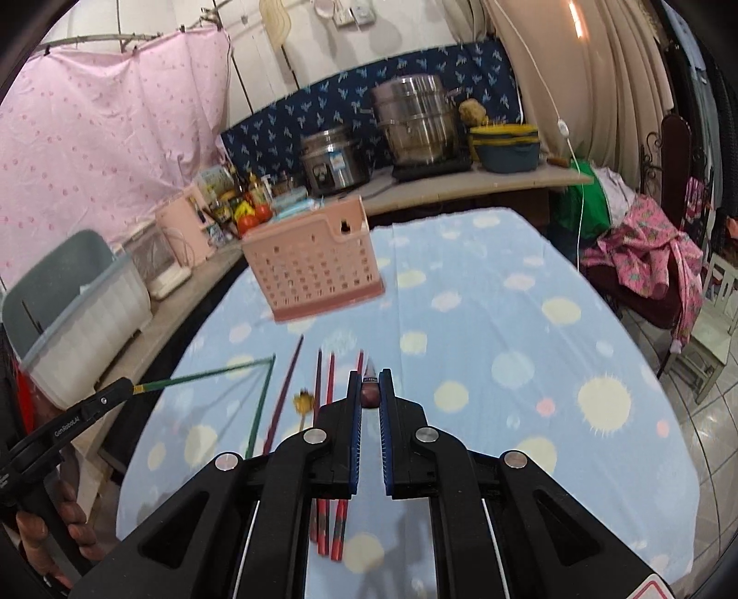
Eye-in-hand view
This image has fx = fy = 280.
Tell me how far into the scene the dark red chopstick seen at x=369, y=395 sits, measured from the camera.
11.7 centimeters

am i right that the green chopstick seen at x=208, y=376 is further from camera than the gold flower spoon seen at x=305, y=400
yes

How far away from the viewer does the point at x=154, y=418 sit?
33.8 centimeters

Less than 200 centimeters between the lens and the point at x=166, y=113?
yes

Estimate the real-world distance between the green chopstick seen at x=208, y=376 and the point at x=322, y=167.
86.2 centimeters

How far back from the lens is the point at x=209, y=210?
77.1 centimeters

